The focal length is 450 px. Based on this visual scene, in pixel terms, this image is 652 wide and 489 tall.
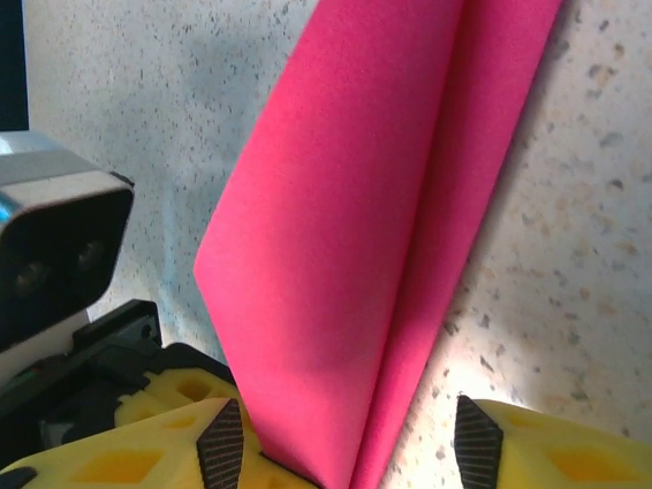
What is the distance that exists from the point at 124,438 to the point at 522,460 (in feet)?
0.201

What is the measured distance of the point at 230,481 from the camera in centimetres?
8.6

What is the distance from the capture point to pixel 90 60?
34.0 centimetres

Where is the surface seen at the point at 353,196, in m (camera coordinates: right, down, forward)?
(0.006, -0.010, 0.091)

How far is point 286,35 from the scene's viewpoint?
15.5 centimetres

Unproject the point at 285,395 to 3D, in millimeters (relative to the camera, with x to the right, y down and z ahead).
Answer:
(-10, 38, 113)

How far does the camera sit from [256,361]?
111mm

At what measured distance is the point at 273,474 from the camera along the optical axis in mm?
123

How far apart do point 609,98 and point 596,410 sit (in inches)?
2.37

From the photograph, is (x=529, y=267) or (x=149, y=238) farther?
(x=149, y=238)

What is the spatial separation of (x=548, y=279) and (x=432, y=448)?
5.7 centimetres

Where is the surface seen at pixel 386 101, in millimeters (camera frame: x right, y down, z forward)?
(12, -27, 86)

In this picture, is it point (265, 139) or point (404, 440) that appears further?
point (404, 440)

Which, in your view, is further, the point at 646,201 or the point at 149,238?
the point at 149,238

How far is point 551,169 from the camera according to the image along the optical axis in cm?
9.0

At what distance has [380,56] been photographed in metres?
0.083

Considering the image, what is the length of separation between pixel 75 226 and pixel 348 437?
9.0 centimetres

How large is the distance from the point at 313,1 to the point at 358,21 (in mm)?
72

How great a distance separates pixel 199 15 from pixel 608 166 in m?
0.184

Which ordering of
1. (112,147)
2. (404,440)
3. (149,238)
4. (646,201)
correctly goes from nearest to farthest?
1. (646,201)
2. (404,440)
3. (149,238)
4. (112,147)

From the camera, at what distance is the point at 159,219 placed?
25.5 centimetres

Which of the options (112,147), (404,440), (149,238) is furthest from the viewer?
(112,147)

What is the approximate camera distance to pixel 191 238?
0.225m
